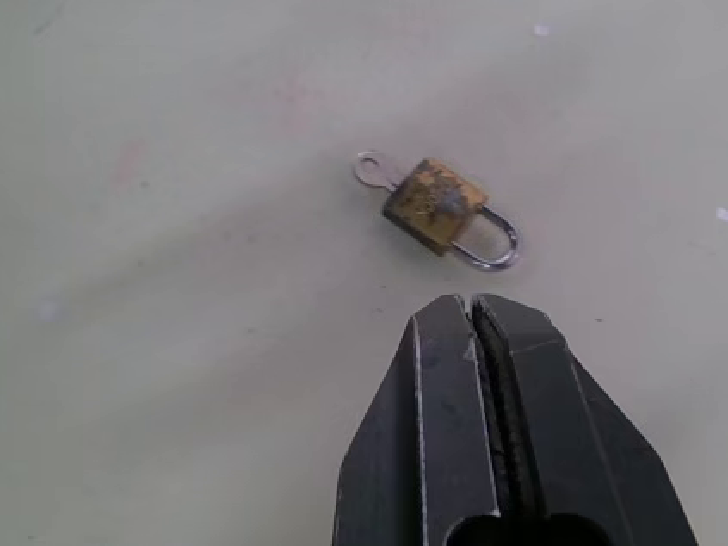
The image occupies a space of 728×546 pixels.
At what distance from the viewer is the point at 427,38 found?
0.238 m

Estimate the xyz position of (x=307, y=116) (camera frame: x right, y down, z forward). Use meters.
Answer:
(-0.018, -0.049, 0.218)

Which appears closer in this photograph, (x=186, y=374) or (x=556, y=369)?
(x=556, y=369)

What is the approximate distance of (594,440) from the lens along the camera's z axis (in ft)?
0.209

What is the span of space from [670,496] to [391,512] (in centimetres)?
2.6

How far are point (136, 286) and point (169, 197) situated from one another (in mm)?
30

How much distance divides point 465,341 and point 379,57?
0.571 feet

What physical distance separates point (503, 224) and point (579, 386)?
0.137m

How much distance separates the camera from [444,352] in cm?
7.5

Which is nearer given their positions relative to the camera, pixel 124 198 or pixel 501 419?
pixel 501 419

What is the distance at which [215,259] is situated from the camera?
19.3cm

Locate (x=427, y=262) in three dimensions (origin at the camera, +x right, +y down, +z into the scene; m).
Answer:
(0.019, -0.003, 0.196)

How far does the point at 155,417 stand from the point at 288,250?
5.8cm

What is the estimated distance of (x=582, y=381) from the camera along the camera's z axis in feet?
0.230

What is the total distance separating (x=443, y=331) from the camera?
80mm

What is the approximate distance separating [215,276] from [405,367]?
125 millimetres

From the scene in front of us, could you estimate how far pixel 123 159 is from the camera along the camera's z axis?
8.11 inches

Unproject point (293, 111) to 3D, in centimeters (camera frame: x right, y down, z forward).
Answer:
(-2.2, -5.1, 21.8)

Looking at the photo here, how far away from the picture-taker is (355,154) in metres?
0.212

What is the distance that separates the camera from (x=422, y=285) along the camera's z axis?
0.630ft

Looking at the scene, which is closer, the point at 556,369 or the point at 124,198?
the point at 556,369
